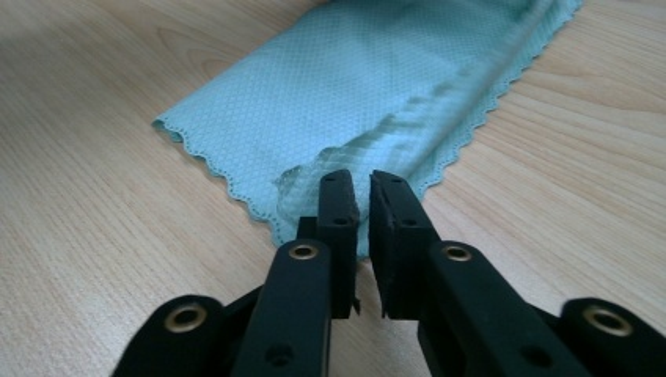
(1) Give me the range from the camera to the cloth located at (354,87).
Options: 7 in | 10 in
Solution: 7 in
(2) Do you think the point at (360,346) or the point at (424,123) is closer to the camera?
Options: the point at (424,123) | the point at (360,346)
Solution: the point at (360,346)
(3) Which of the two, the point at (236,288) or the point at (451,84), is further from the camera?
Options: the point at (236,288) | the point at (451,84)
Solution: the point at (451,84)
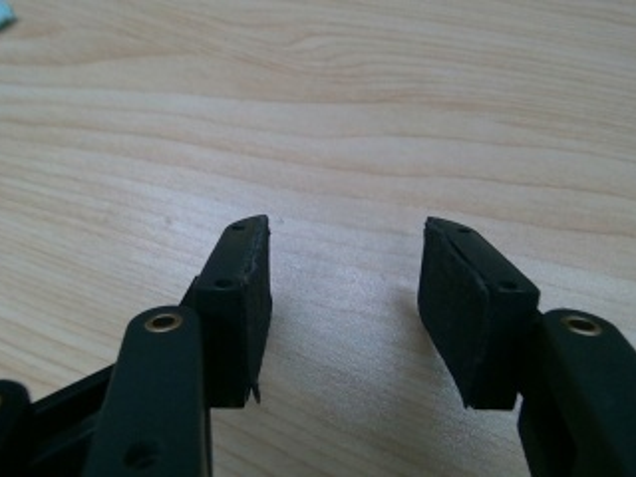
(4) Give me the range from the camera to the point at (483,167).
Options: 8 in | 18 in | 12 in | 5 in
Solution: 5 in
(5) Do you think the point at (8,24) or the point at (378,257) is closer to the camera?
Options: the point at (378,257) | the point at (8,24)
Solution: the point at (378,257)
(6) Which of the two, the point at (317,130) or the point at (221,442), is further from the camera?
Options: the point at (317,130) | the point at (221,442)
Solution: the point at (317,130)
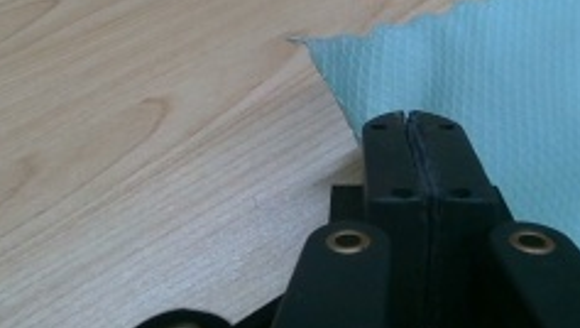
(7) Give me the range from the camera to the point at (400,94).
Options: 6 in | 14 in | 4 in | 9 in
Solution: 6 in
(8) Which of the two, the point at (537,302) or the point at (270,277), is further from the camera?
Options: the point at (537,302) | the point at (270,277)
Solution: the point at (270,277)
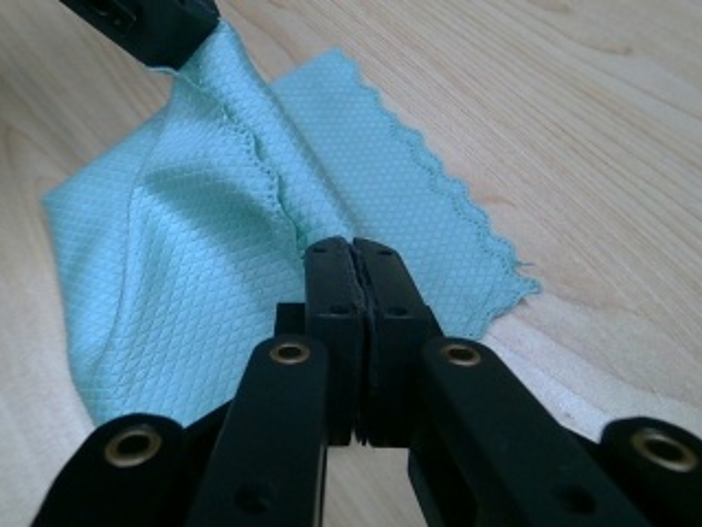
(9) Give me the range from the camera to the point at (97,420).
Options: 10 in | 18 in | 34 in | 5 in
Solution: 5 in
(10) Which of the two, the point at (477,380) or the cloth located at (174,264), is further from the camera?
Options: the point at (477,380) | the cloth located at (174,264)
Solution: the cloth located at (174,264)
